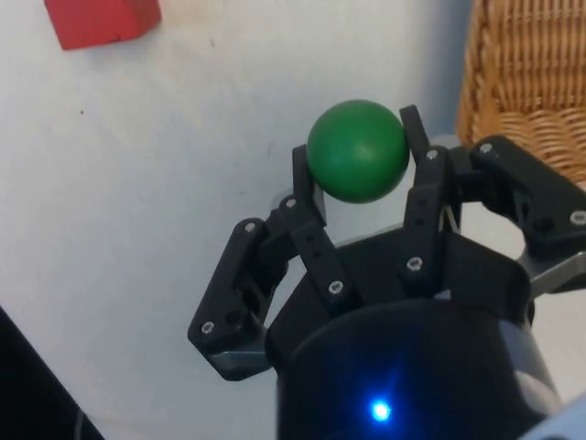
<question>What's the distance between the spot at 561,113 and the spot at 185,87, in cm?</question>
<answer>I get 25 centimeters.</answer>
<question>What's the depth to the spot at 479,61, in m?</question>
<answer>Depth: 0.30 meters.</answer>
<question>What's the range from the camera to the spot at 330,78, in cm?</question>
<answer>Maybe 38 centimeters.</answer>
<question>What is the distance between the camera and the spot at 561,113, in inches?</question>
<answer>Roughly 14 inches.</answer>
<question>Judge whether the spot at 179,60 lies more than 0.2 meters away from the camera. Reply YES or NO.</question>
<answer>YES</answer>
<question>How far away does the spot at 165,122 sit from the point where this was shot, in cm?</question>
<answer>Estimated at 41 centimeters.</answer>
